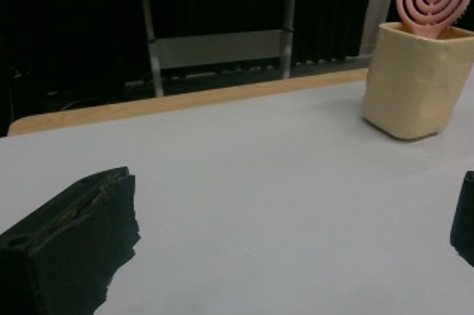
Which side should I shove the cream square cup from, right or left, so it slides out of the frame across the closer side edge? Left
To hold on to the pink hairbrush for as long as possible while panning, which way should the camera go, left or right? Right
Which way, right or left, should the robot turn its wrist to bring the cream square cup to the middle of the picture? Right
